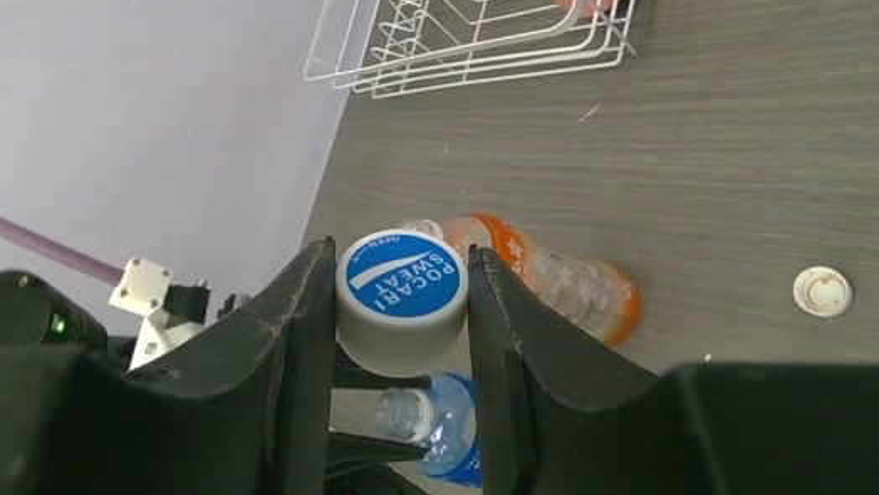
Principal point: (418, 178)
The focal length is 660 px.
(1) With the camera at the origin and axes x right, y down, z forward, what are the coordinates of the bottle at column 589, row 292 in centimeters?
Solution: [12.0, 8.0, 45.9]
